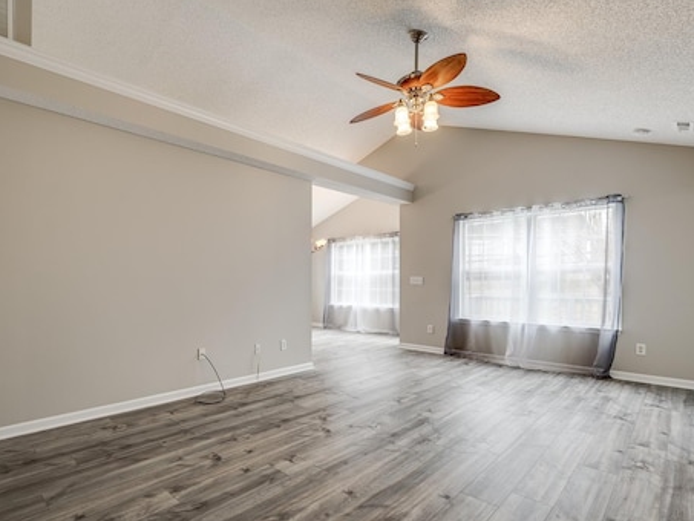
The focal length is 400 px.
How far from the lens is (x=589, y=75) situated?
323 centimetres

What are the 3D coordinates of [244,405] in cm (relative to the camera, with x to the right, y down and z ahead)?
(-93, 130, 342)

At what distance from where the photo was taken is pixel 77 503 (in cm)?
179

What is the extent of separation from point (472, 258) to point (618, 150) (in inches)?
78.9

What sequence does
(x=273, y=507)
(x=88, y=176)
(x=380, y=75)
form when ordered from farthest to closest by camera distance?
(x=380, y=75)
(x=88, y=176)
(x=273, y=507)

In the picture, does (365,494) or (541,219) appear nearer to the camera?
(365,494)

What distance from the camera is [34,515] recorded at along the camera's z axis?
5.46 feet

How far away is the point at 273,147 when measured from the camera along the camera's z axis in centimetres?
431

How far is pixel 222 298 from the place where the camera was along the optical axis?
3.96 meters

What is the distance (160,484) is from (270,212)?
306 centimetres

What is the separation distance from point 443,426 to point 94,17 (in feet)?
14.0

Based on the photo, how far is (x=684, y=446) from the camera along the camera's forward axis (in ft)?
9.51

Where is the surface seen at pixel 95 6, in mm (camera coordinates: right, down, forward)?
(-1987, -1986, 3073)

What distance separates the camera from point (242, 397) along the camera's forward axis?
3638 mm

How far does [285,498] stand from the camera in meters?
1.94

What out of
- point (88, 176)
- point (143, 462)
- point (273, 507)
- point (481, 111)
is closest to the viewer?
point (273, 507)

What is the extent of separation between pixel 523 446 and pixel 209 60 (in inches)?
167

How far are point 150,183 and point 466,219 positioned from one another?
433 centimetres

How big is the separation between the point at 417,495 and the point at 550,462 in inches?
39.8

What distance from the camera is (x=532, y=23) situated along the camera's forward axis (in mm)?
2674

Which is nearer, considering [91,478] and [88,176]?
[91,478]

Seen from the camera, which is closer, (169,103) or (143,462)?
(143,462)

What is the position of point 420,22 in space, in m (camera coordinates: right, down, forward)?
(0.49, -1.64, 2.97)
